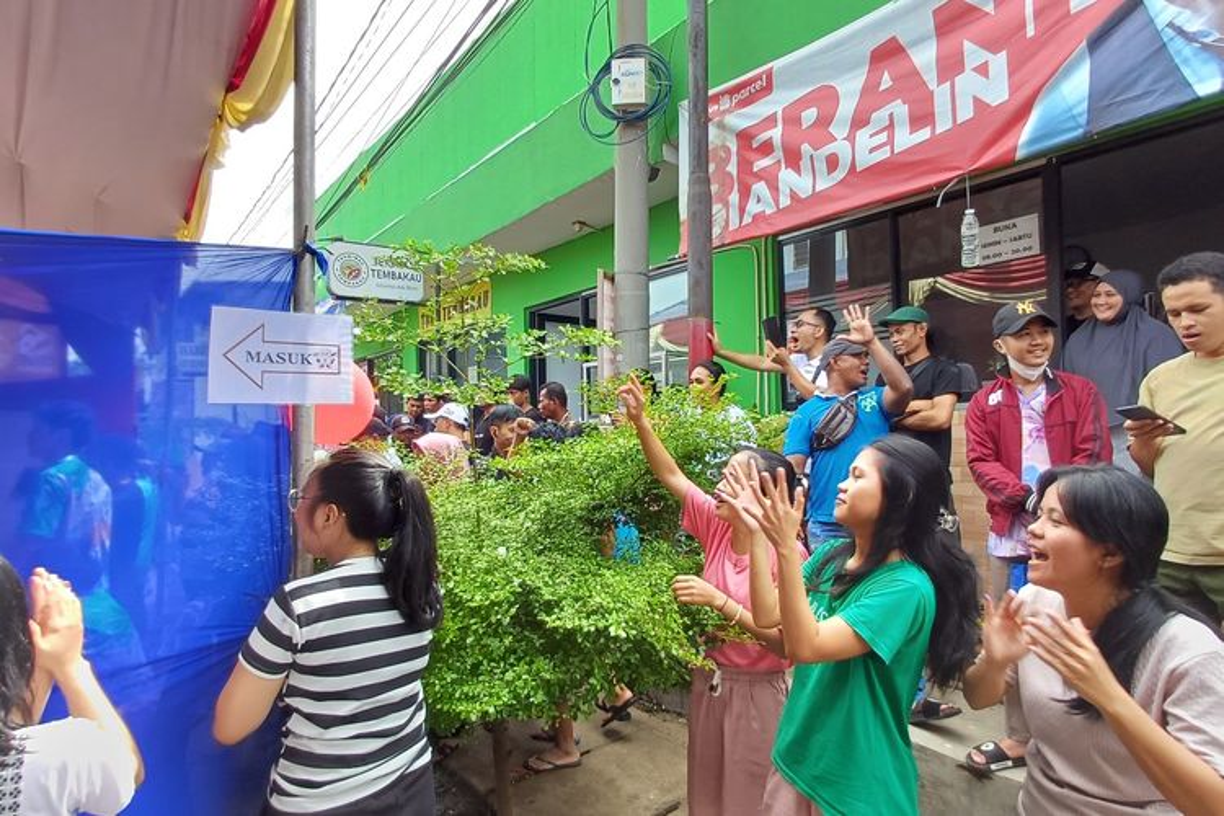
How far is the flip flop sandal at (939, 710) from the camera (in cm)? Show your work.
Endpoints: (910, 718), (960, 709)
Real size ≈ 23.7 cm
Size in the image = √((960 − 910)² + (718 − 709)²) = 51 px
Focal length ≈ 680 px
Distance = focal length × real size / size in the image = 680 × 23.7 / 51 = 316.0 cm
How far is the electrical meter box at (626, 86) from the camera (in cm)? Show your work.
Endpoints: (628, 57), (628, 108)
Real size ≈ 35.5 cm
Size in the image = 108 − 57 = 51 px
Distance = focal length × real size / size in the image = 680 × 35.5 / 51 = 473.3 cm
